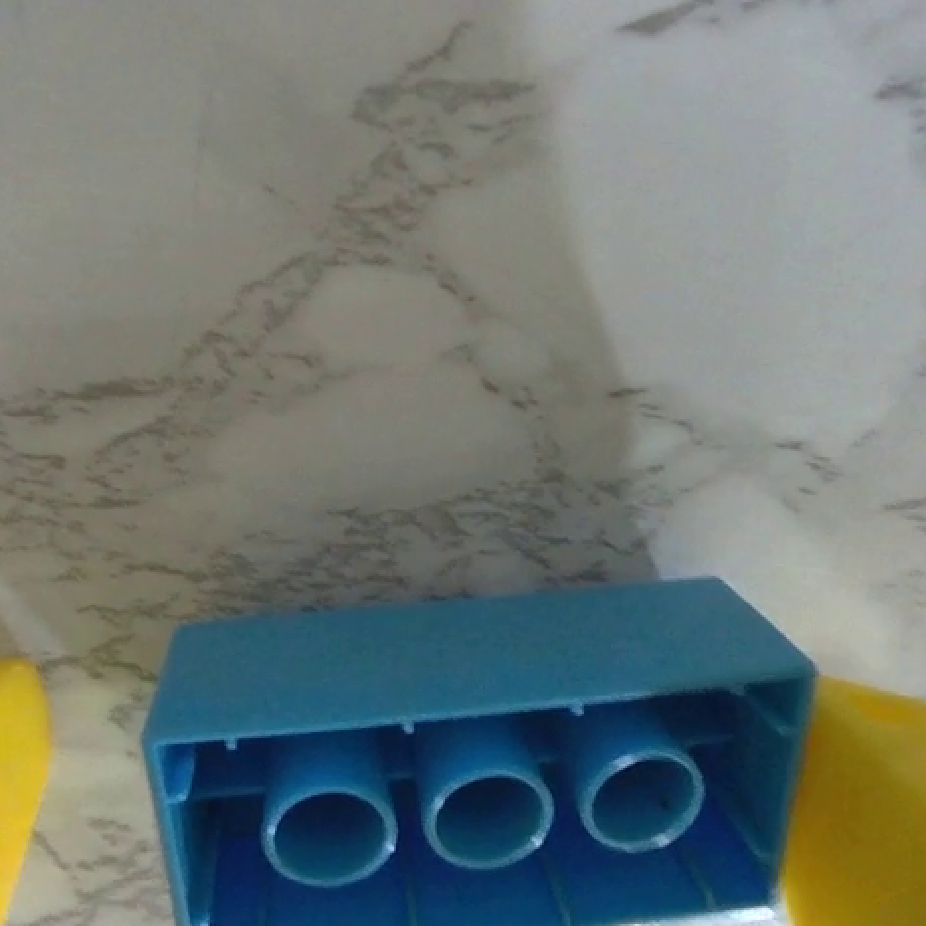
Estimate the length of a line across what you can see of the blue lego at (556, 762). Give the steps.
Real size ~ 6.3 cm
Opposite edges: (155, 798), (801, 741)
Size in pixels = sqrt((801 - 155)**2 + (798 - 741)**2) = 649 px
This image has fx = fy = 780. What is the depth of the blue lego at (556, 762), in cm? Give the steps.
Depth = focal length * real size / size in pixels = 780 * 6.3 / 649 = 7.6 cm
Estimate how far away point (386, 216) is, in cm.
7.9
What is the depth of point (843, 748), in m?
0.075
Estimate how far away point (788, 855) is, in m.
0.086
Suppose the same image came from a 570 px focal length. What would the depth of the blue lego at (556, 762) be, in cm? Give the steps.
Depth = focal length * real size / size in pixels = 570 * 6.3 / 649 = 5.5 cm
